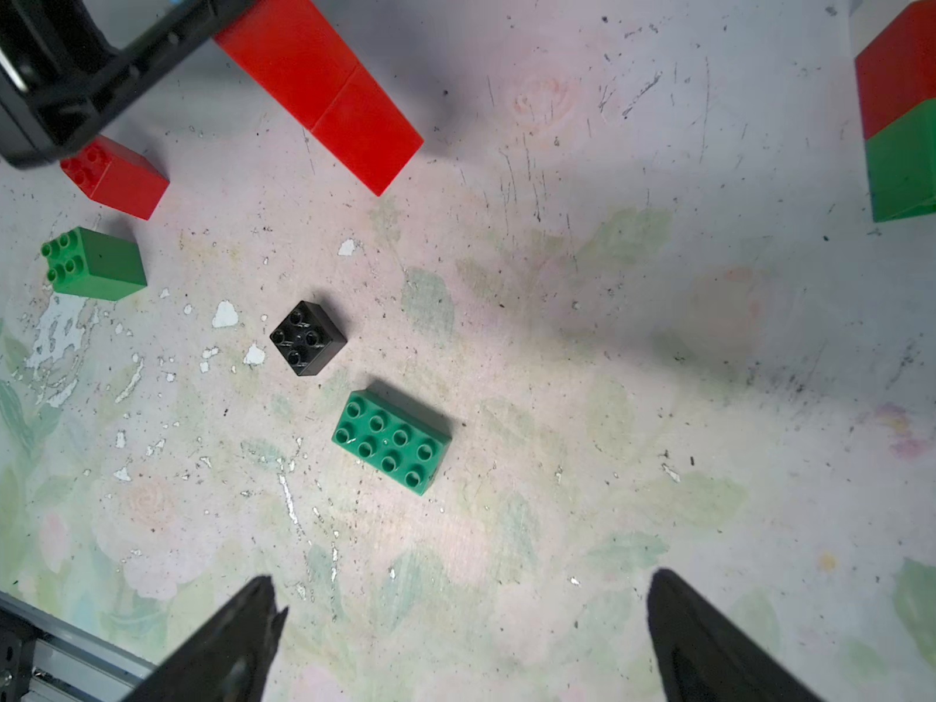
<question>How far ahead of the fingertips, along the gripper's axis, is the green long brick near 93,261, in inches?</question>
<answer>Approx. 7.9 inches.</answer>
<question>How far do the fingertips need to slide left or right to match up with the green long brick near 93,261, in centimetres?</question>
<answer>Left by 24.2 centimetres.</answer>
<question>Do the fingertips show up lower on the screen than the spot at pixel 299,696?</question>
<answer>No.</answer>
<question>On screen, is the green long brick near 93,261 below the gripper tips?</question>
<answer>No.</answer>
